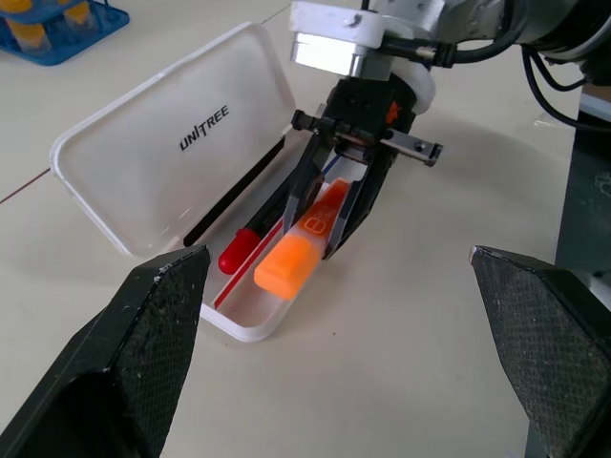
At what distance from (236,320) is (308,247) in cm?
6.8

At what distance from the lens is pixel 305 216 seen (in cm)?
24.2

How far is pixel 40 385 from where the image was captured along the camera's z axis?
56 millimetres

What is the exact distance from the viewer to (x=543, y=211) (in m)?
0.328

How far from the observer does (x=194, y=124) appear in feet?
0.865

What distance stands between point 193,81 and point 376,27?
0.479 ft

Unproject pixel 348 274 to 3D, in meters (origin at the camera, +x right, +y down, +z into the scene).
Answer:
(0.031, 0.032, 0.269)

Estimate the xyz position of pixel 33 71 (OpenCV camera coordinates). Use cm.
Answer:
(-27.7, -16.3, 38.5)

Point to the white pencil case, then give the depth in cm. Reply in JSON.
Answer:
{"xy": [161, 144], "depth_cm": 24.6}

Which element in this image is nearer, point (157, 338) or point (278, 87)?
point (157, 338)

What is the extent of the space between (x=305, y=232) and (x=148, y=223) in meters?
0.103

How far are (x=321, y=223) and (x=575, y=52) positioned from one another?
0.695ft

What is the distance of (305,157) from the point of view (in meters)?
0.243

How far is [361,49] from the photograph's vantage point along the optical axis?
0.164 metres

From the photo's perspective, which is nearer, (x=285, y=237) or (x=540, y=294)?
(x=540, y=294)

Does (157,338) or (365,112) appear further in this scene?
(365,112)

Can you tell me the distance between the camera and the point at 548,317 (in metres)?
0.070

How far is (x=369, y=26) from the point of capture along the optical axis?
0.521ft

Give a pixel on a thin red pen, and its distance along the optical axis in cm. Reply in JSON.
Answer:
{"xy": [236, 278], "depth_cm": 24.2}
